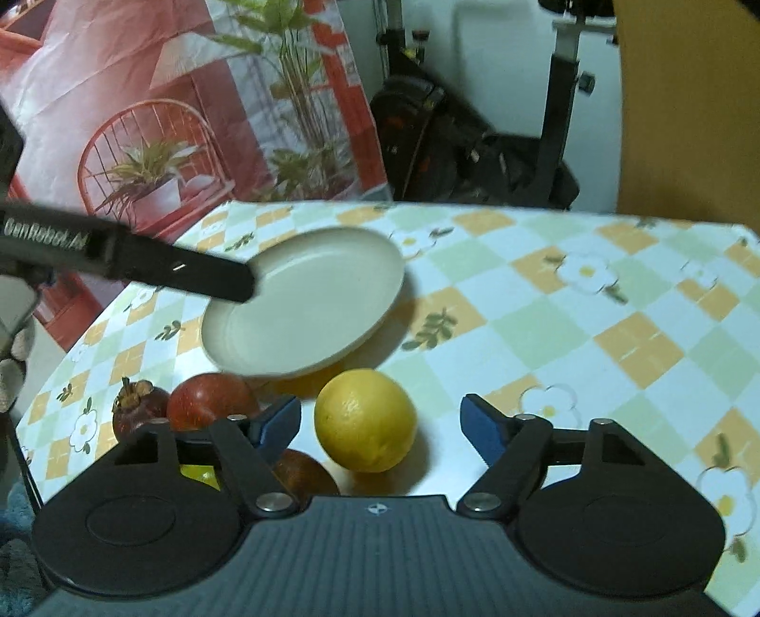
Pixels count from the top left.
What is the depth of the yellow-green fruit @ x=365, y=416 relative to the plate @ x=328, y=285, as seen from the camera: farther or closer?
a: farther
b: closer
b
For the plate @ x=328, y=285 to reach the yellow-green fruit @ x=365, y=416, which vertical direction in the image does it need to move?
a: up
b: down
b
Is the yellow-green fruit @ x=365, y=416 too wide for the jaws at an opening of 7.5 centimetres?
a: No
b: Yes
a
